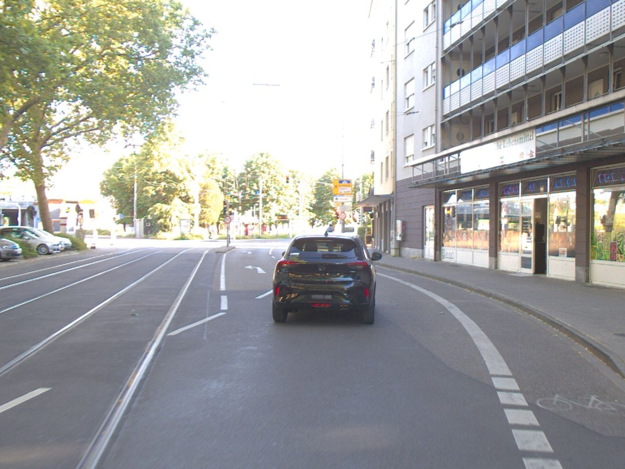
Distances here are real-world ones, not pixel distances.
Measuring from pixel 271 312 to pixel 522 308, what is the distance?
527cm

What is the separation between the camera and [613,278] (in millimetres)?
17589

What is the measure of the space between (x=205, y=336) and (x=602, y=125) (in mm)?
12017

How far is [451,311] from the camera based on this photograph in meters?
13.7

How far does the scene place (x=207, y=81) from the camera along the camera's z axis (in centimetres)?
4125

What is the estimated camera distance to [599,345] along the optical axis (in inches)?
360

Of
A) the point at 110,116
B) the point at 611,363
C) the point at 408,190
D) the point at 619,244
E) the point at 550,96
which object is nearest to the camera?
the point at 611,363

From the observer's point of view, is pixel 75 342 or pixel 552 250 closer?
pixel 75 342

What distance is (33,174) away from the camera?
50622mm

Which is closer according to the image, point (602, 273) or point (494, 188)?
point (602, 273)

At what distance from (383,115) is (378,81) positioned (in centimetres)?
605

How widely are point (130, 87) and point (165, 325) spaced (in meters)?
32.4

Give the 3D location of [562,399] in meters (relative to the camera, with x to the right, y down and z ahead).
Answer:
(2.41, 1.52, 6.70)

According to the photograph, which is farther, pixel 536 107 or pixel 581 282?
pixel 536 107

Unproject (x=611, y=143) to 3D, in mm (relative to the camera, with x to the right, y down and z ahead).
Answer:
(6284, -1833, 14474)

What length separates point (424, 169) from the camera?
111 feet

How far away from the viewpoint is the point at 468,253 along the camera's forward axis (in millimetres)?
28209

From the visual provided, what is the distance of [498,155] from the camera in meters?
21.5

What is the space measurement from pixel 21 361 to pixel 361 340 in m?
4.33

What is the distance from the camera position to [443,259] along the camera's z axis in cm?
3133

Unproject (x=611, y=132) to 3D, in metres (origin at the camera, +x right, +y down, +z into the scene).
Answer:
(6.41, -2.08, 14.79)

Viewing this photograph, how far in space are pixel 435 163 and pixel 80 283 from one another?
14861mm

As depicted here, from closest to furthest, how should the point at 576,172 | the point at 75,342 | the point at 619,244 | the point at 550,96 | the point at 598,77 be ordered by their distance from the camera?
the point at 75,342
the point at 619,244
the point at 576,172
the point at 598,77
the point at 550,96
